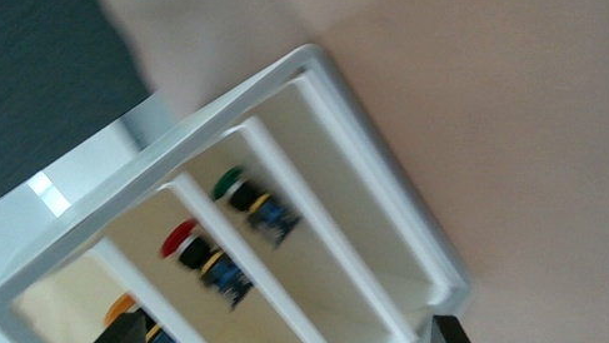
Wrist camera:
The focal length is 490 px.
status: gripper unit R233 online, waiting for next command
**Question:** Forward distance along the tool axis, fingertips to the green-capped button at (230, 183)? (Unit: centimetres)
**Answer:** 27.4 cm.

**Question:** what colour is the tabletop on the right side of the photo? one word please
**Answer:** beige

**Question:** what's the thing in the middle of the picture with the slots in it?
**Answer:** a white divided tray

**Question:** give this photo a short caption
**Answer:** push buttons in a divided tray

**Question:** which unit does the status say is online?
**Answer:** R233

